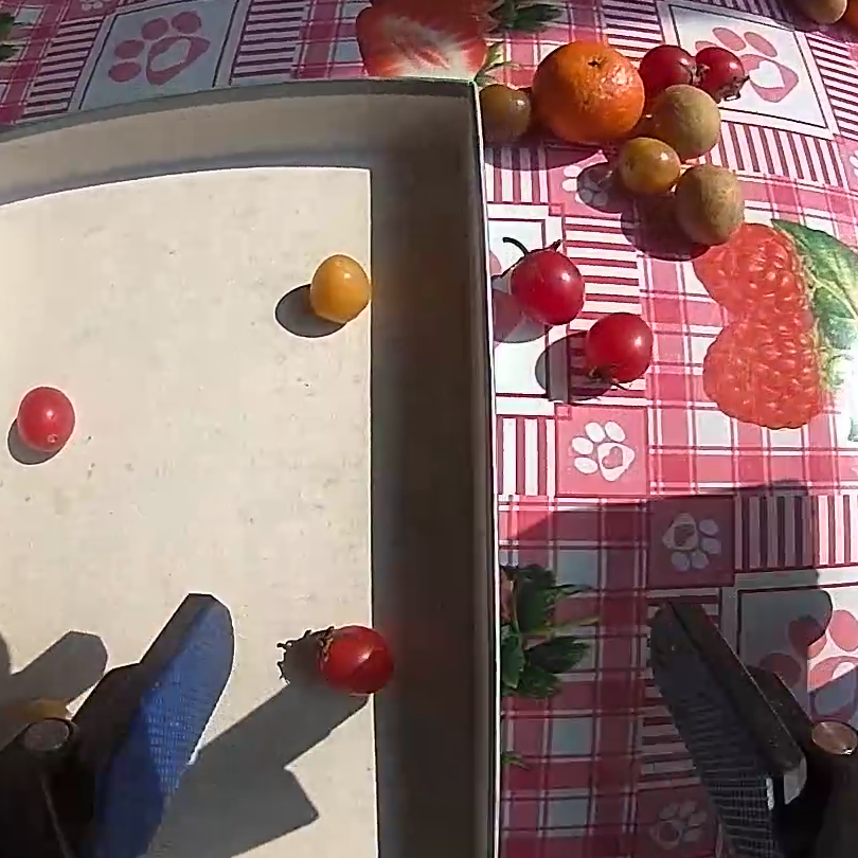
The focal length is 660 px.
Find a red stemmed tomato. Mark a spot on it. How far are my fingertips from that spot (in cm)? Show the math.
Where the fingertips would meet: pixel (437, 597), depth: about 13.1 cm
Red stemmed tomato: pixel (549, 286), depth: about 19.2 cm
Forward = object depth - fingertip depth = 19.2 - 13.1 = 6.1 cm
Right of the fingertips: about 3.3 cm
Down from the fingertips: about -7.7 cm
Total distance = sqrt(forward^2 + right^2 + down^2) = sqrt(6.1^2 + 3.3^2 + (-7.7)^2) = 10.4 cm
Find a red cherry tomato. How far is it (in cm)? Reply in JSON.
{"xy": [42, 415], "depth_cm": 18.4}
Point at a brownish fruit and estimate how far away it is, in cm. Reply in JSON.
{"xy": [708, 195], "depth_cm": 19.4}
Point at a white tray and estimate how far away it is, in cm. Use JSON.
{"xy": [125, 262], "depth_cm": 20.9}
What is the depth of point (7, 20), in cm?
23.1
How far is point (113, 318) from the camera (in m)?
0.20
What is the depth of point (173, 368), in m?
0.20
